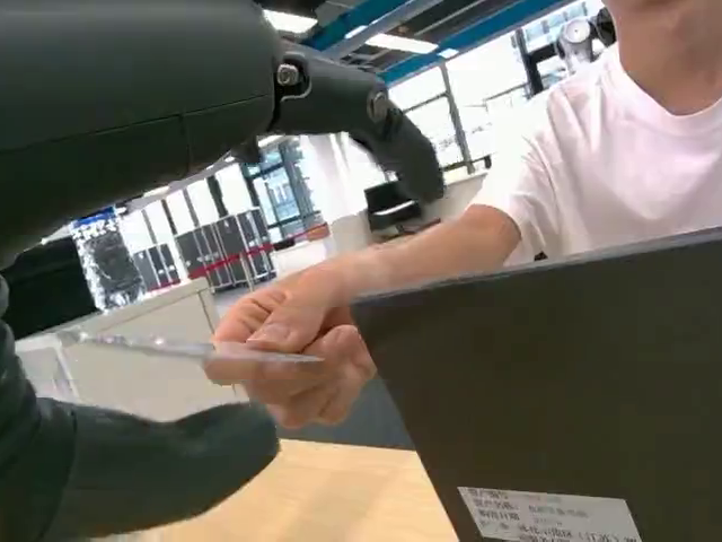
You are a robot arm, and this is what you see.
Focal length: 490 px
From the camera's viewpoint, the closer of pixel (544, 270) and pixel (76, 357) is pixel (544, 270).
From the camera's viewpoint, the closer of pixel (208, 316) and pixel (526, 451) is pixel (526, 451).
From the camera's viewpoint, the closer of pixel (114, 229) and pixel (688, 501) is pixel (688, 501).
